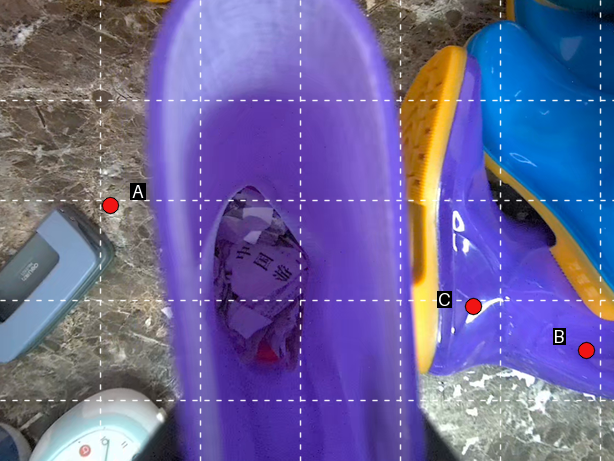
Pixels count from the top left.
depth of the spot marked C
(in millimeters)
around 278 mm
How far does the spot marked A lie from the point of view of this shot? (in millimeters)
around 298 mm
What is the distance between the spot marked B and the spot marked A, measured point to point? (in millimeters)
around 394 mm
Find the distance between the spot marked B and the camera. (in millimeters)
around 304 mm
